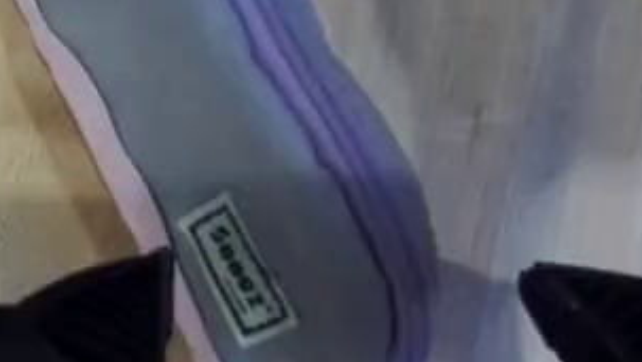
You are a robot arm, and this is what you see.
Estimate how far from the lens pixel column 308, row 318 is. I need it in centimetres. 19.6 cm, roughly.
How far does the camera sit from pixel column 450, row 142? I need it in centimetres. Maybe 29.8 cm.
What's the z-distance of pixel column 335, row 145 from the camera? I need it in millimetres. It's roughly 195 mm from the lens.
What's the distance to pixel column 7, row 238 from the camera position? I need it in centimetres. About 24.4 cm.
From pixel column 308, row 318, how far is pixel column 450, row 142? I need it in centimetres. approx 12.3 cm
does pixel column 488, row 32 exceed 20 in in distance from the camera no
